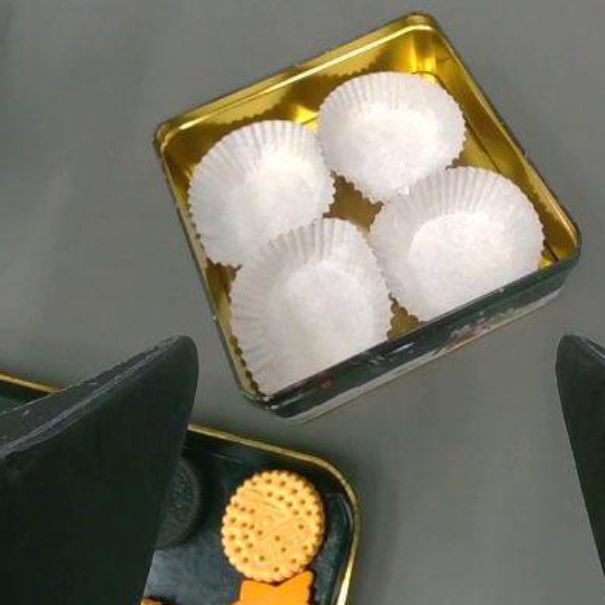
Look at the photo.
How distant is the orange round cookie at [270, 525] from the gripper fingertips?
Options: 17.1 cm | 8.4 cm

17.1 cm

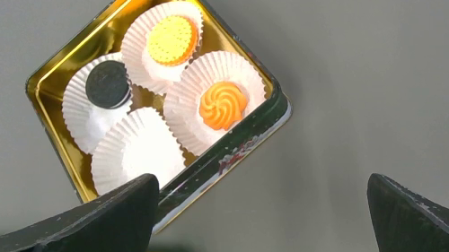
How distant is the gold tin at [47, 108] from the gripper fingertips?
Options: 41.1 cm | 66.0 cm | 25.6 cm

25.6 cm

